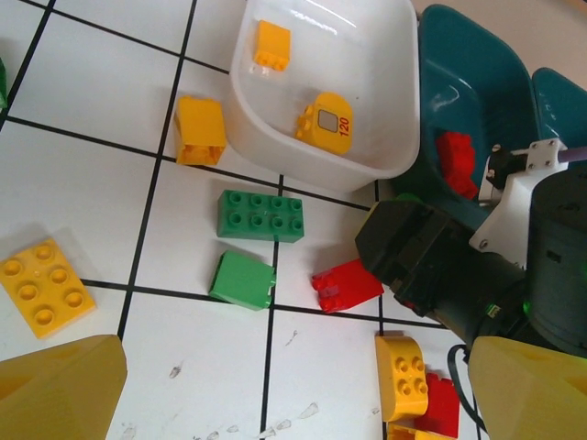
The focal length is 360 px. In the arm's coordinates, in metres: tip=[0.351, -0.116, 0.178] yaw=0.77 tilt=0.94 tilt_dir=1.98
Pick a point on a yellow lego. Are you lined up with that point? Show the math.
Yellow lego: at (39, 280)
Where the gripper would land, going straight down: (182, 364)
Error right in the picture ≈ -0.086 m
Error up in the picture ≈ 0.042 m
Picture right, in the arm's axes = (cos(yaw), sin(yaw)) = (cos(0.77), sin(0.77)) = (0.718, 0.696)
Picture up, in the arm's axes = (-sin(yaw), cos(yaw)) = (-0.696, 0.718)
Move = error right × picture right + error up × picture up = -0.086 × (0.718, 0.696) + 0.042 × (-0.696, 0.718) = (-0.091, -0.030) m
Goal = tip + move = (0.351, -0.116) + (-0.091, -0.030) = (0.260, -0.146) m
Distance to move = √((-0.091)² + (-0.030)²) = 0.096 m
Lined up (within 0.02 m)? 0.096 ≥ 0.02, so no
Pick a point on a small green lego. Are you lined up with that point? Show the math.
Small green lego: at (243, 281)
Where the gripper would land, going straight down: (182, 364)
Error right in the picture ≈ 0.033 m
Error up in the picture ≈ 0.054 m
Picture right, in the arm's axes = (cos(yaw), sin(yaw)) = (cos(0.77), sin(0.77)) = (0.718, 0.696)
Picture up, in the arm's axes = (-sin(yaw), cos(yaw)) = (-0.696, 0.718)
Move = error right × picture right + error up × picture up = 0.033 × (0.718, 0.696) + 0.054 × (-0.696, 0.718) = (-0.014, 0.062) m
Goal = tip + move = (0.351, -0.116) + (-0.014, 0.062) = (0.337, -0.054) m
Distance to move = √((-0.014)² + 0.062²) = 0.064 m
Lined up (within 0.02 m)? 0.064 ≥ 0.02, so no
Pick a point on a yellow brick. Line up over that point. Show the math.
Yellow brick: at (400, 362)
Where the gripper would land, going straight down: (182, 364)
Error right in the picture ≈ 0.158 m
Error up in the picture ≈ 0.002 m
Picture right, in the arm's axes = (cos(yaw), sin(yaw)) = (cos(0.77), sin(0.77)) = (0.718, 0.696)
Picture up, in the arm's axes = (-sin(yaw), cos(yaw)) = (-0.696, 0.718)
Move = error right × picture right + error up × picture up = 0.158 × (0.718, 0.696) + 0.002 × (-0.696, 0.718) = (0.112, 0.111) m
Goal = tip + move = (0.351, -0.116) + (0.112, 0.111) = (0.463, -0.005) m
Distance to move = √(0.112² + 0.111²) = 0.158 m
Lined up before the move (within 0.02 m)? 0.158 ≥ 0.02, so no
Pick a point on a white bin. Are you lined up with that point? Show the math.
White bin: at (353, 46)
Where the gripper would land, going straight down: (182, 364)
Error right in the picture ≈ 0.145 m
Error up in the picture ≈ 0.332 m
Picture right, in the arm's axes = (cos(yaw), sin(yaw)) = (cos(0.77), sin(0.77)) = (0.718, 0.696)
Picture up, in the arm's axes = (-sin(yaw), cos(yaw)) = (-0.696, 0.718)
Move = error right × picture right + error up × picture up = 0.145 × (0.718, 0.696) + 0.332 × (-0.696, 0.718) = (-0.127, 0.339) m
Goal = tip + move = (0.351, -0.116) + (-0.127, 0.339) = (0.224, 0.223) m
Distance to move = √((-0.127)² + 0.339²) = 0.362 m
Lined up (within 0.02 m)? 0.362 ≥ 0.02, so no
